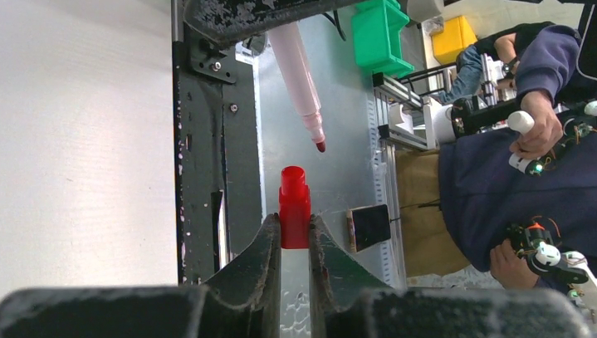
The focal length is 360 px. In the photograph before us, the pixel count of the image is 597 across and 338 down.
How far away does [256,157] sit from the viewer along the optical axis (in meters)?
0.470

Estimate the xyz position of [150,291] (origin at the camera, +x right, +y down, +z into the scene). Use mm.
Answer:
(-14, 12, 34)

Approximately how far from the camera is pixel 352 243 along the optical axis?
2.038 feet

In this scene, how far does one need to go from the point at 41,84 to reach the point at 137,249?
0.161 m

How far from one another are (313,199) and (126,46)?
32.8cm

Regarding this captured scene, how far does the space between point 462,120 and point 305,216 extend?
0.936 m

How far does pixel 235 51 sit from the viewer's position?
0.472m

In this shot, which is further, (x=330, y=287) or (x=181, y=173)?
(x=181, y=173)

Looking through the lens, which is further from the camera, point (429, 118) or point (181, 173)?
point (429, 118)

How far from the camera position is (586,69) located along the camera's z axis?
145 mm

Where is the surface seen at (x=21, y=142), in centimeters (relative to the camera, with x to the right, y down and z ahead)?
(-21.3, -2.0, 27.3)

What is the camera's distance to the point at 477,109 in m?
0.955

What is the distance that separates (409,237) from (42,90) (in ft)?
2.934

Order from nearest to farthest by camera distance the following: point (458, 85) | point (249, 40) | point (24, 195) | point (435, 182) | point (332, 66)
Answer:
point (24, 195), point (249, 40), point (332, 66), point (435, 182), point (458, 85)

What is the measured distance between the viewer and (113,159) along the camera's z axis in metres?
0.327

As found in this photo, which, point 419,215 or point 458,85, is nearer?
point 419,215

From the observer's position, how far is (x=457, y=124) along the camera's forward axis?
952 mm

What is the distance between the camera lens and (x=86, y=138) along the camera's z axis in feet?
1.024

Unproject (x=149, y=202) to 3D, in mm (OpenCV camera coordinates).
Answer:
(-146, 33, 349)

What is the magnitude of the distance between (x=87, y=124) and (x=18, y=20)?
0.091 metres

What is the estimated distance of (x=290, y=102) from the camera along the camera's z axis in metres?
0.550

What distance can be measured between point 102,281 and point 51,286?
39 mm

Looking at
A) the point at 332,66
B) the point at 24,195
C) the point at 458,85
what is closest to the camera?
the point at 24,195
